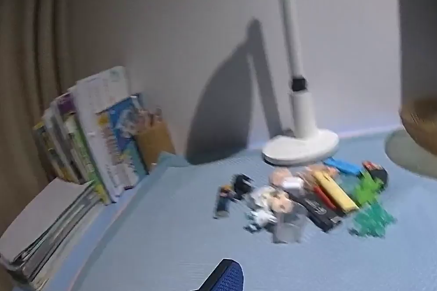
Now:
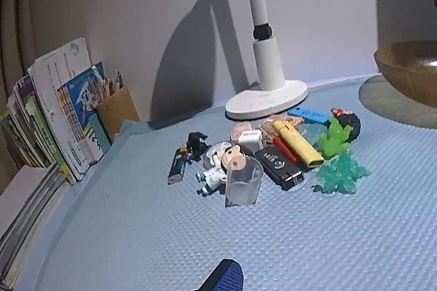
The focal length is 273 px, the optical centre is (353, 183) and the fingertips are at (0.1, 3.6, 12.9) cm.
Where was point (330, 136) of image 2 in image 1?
[363, 187]
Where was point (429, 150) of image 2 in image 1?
out of view
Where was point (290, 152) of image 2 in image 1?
[329, 200]
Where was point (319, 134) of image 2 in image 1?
[353, 184]
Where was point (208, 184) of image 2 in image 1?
[257, 223]
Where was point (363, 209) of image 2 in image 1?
[391, 249]
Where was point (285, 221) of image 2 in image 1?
[326, 257]
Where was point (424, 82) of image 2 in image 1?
out of view
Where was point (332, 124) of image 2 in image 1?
[364, 176]
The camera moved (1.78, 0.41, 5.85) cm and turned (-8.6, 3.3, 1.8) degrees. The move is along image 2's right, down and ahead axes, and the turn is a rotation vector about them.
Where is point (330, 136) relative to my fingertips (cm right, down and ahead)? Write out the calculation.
Match in image 1: (363, 187)
Lens distortion: small
With the camera's turn undone = (363, 187) rotated by (8.6, -3.3, -1.8) degrees = (347, 146)
Shift in x = 347 - 330 = 17 px
Pixels from centre = 347 - 353 = -6 px
Depth = (focal length · move right - pixels from centre · move ahead) / shift = (273 · 1.78 - (-6) · 5.85) / 17 = (485.94 - (-35.1)) / 17 = 521.04 / 17 = 30.6 cm
Right of the camera = (x - centre x) · depth / focal length = (330 - 353) · 30.6 / 273 = -2.6 cm
Down from the camera = (y - centre y) · depth / focal length = (136 - 183) · 30.6 / 273 = -5.3 cm
From the fingertips = (right, down, depth) - fingertips = (-2.6, -5.3, 30.6) - (0.1, 3.6, 12.9) = (-2.7, -8.9, 17.7) cm
Between the fingers? no
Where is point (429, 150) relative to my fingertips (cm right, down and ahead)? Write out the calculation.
Match in image 1: out of view, so can't triangulate
Depth by eye ≈ 31.0 cm
Right of the camera ≈ 8.9 cm
Down from the camera ≈ -3.8 cm
From the fingertips = (right, down, depth) - fingertips = (8.9, -3.8, 31.0) - (0.1, 3.6, 12.9) = (8.8, -7.4, 18.1) cm
Between the fingers? no
